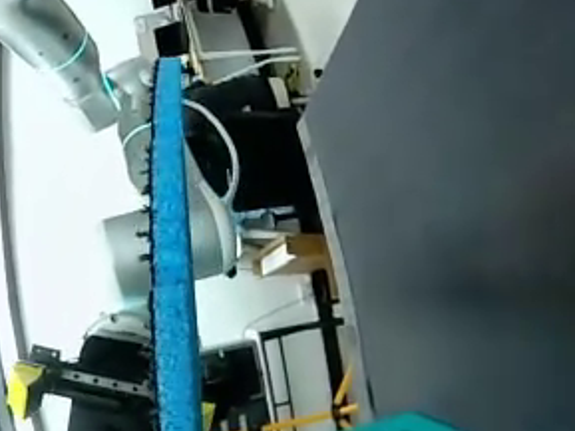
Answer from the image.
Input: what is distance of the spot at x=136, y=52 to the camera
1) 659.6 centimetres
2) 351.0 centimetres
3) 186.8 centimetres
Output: 2)
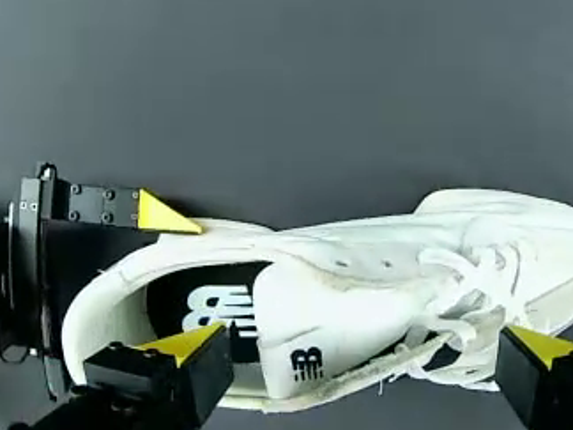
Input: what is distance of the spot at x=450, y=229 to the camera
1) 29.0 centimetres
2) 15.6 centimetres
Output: 2)
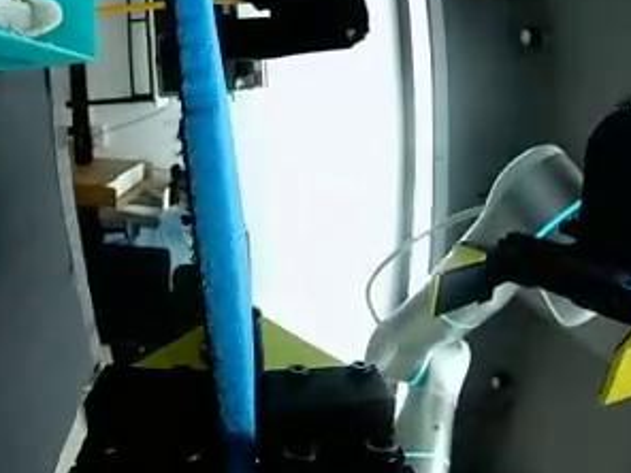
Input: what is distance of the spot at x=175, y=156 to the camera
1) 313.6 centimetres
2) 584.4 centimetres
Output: 1)
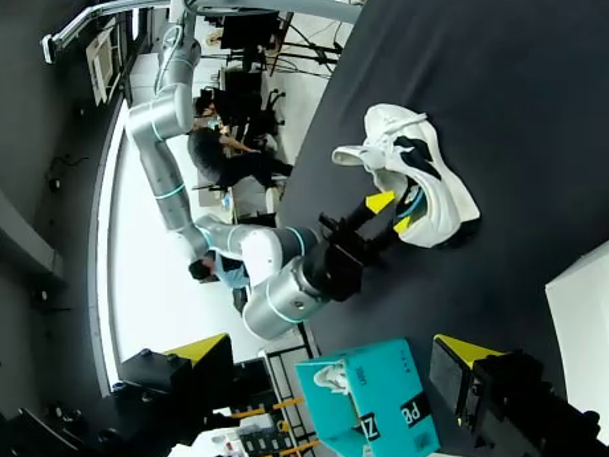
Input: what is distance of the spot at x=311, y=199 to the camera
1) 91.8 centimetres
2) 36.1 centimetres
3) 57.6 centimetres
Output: 1)
